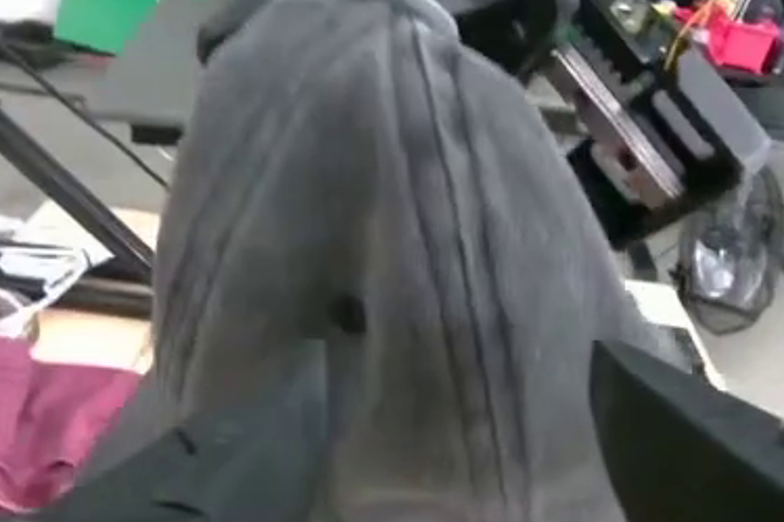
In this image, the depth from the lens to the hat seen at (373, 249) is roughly 11.3 cm.
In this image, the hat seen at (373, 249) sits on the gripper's left.
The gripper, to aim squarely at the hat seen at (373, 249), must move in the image up.
